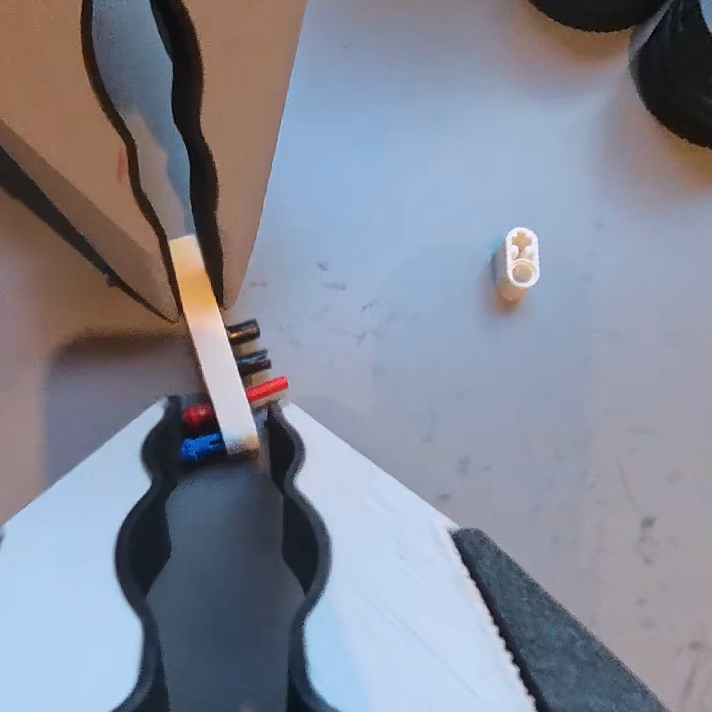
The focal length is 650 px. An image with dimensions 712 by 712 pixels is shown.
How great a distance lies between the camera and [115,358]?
15.2 centimetres

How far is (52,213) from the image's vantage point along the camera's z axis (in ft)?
0.53

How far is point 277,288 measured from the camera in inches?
6.55

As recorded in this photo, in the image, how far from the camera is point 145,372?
152 millimetres

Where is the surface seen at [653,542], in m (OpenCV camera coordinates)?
(0.066, 0.045, 0.160)

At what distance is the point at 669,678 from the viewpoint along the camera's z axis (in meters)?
0.15

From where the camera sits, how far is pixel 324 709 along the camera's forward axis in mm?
65

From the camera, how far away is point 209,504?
0.469ft

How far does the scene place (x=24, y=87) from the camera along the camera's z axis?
0.11m

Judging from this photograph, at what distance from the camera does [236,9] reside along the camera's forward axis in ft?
0.40
